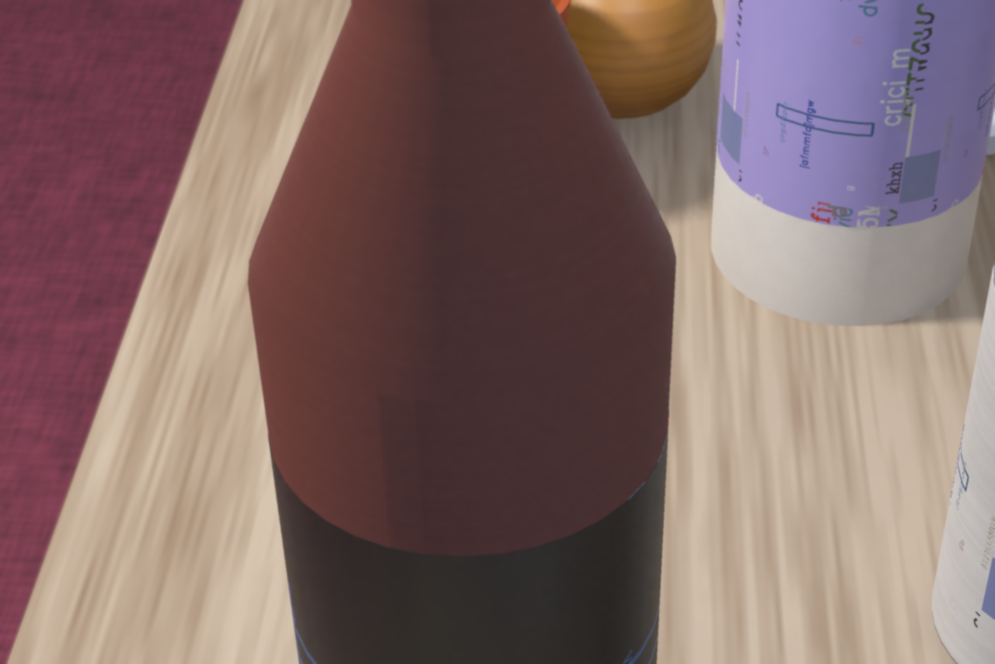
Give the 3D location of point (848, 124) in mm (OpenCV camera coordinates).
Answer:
(106, -63, 554)

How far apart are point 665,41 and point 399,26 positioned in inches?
15.49

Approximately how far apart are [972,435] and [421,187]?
0.701ft

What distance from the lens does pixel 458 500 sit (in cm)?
31.0

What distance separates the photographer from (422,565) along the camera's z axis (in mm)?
321

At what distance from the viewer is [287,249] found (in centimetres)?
30.5

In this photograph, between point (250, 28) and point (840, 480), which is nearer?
point (840, 480)

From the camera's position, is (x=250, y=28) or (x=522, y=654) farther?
(x=250, y=28)

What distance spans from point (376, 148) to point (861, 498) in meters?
0.293

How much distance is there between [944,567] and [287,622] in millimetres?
179

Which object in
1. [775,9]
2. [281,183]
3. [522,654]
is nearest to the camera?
[281,183]

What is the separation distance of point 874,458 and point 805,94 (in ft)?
0.367

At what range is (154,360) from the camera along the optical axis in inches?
23.49

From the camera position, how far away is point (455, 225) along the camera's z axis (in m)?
0.288

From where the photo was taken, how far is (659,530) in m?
0.352

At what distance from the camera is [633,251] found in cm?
30.6

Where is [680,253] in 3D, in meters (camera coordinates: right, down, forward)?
(0.064, -0.027, 0.636)

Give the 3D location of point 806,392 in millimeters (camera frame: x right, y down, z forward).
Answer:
(97, 19, 577)

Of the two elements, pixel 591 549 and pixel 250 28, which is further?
pixel 250 28

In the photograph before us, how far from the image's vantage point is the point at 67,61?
77.33 inches

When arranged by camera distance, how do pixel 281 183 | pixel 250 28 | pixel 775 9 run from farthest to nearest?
pixel 250 28, pixel 775 9, pixel 281 183

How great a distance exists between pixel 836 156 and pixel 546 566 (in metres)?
0.274

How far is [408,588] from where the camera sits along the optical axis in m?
0.326
